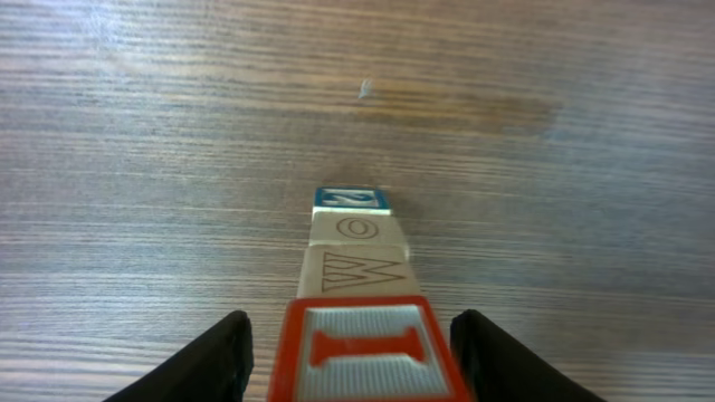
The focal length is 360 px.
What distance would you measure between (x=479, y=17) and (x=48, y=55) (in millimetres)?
171

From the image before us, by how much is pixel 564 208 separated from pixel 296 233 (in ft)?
0.42

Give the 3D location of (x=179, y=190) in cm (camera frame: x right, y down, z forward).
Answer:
(-7.9, -0.5, 15.9)

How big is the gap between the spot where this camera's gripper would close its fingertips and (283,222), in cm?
8.2

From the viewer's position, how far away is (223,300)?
0.18 metres

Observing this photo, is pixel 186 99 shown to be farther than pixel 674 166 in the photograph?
No

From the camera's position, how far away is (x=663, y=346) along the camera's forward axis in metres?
0.20

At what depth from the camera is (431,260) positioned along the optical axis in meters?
0.18

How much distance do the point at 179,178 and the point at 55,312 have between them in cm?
9.5

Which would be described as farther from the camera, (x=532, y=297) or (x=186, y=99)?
(x=532, y=297)

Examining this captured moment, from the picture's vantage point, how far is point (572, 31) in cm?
14.9

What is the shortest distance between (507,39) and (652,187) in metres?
0.10

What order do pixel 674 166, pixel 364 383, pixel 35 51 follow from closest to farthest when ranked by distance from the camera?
pixel 364 383
pixel 35 51
pixel 674 166

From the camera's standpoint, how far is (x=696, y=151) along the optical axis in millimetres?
167

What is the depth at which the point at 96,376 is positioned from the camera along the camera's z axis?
186 mm

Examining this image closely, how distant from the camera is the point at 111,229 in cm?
16.3

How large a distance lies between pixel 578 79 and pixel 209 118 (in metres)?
0.16

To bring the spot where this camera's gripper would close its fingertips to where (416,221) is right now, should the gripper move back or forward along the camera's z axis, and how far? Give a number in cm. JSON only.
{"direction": "forward", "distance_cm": 7.5}

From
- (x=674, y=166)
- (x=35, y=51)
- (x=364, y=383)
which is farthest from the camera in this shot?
(x=674, y=166)

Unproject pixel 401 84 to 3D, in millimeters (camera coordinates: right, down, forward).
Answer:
(18, -49, 151)

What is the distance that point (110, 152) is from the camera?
6.02 inches

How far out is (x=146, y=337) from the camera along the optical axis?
7.12 inches

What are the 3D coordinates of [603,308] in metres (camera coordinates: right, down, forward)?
(0.131, 0.057, 0.191)

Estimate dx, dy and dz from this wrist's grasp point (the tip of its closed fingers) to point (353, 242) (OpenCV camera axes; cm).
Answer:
(0.0, -2.1, 1.4)

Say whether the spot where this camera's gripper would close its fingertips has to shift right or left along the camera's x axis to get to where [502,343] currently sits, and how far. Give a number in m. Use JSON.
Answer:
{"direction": "right", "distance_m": 0.030}

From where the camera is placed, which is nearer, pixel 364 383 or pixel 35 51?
pixel 364 383

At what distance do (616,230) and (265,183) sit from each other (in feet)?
0.56
